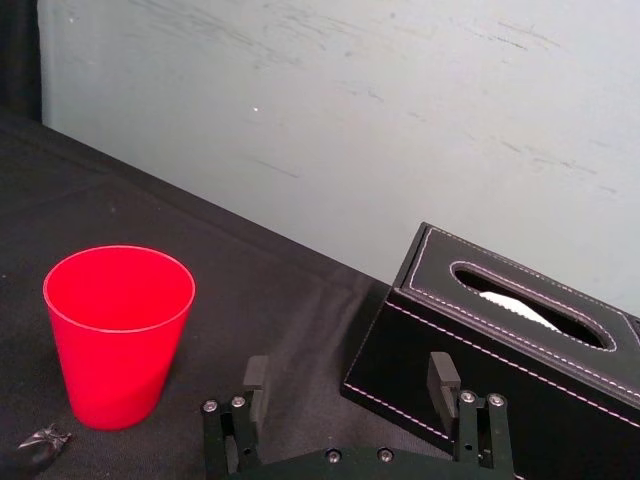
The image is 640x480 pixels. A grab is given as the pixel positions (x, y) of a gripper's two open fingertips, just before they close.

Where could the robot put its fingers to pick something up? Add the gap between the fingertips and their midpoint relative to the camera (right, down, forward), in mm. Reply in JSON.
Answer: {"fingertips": [[17, 330], [208, 328]], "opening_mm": 85, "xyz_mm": [-102, 42, 197]}

